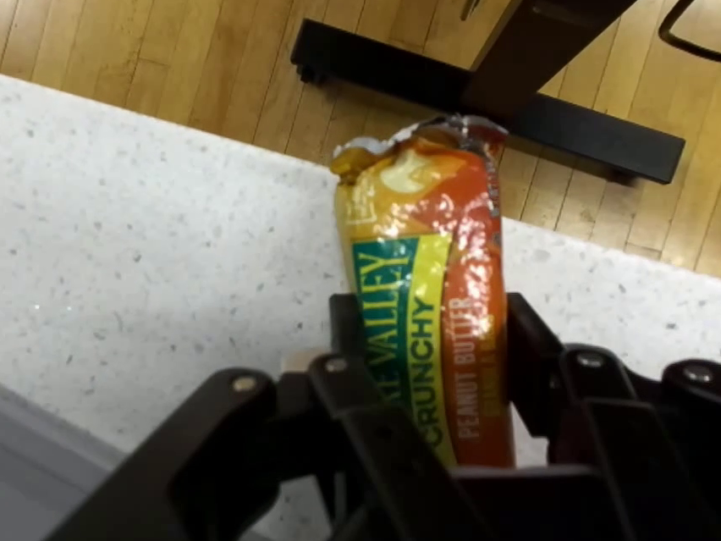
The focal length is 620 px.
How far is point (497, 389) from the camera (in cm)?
15.2
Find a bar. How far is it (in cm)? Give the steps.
Pixel: (423, 247)
Endpoints: (355, 294), (504, 291)
Span in pixels = sqrt((504 - 355)^2 + (294 - 291)^2) = 149 px
True span: about 3.6 cm
Depth = focal length * true span / span in pixels = 620 * 3.6 / 149 = 15.0 cm
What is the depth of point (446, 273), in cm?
14.8
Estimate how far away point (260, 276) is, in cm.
19.2
